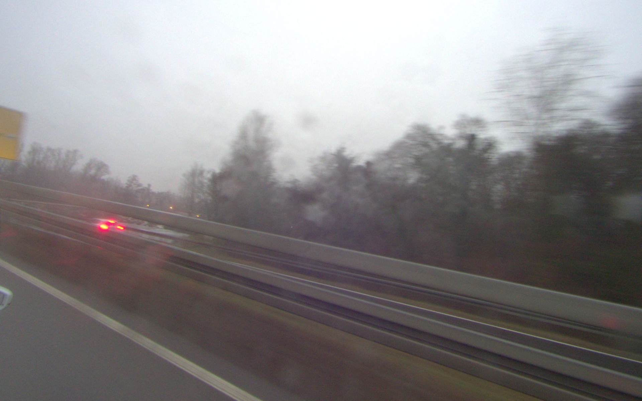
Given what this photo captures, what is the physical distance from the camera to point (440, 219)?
121ft

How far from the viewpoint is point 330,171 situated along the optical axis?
60.8 meters

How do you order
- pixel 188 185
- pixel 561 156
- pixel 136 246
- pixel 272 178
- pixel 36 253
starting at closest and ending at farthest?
pixel 136 246 → pixel 36 253 → pixel 561 156 → pixel 188 185 → pixel 272 178

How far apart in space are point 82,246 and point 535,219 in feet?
94.3

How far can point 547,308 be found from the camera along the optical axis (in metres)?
16.2

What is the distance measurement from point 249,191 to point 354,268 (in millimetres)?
31642

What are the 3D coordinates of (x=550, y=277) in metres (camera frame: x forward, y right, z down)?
(18.75, 12.95, 3.71)

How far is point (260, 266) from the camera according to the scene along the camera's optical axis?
21997 mm

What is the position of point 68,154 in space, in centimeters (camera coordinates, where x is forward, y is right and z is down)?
(1658, -1278, -268)

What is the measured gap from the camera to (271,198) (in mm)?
57236

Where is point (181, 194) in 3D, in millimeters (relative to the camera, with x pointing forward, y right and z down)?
(28102, -11977, -1178)

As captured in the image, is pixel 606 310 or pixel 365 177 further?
pixel 365 177

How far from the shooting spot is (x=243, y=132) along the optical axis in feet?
162

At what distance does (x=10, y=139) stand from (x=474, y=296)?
80.1 ft

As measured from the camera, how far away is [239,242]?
4035 mm

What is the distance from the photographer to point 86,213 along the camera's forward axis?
6.47 meters

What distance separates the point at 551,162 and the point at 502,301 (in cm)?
1229

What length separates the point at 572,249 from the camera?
760 inches

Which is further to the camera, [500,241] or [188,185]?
[188,185]

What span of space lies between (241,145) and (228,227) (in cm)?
4622

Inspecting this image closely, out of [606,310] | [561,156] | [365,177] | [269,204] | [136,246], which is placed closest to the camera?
[136,246]

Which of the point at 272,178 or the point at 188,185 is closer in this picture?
the point at 188,185

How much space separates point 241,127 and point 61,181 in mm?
34962
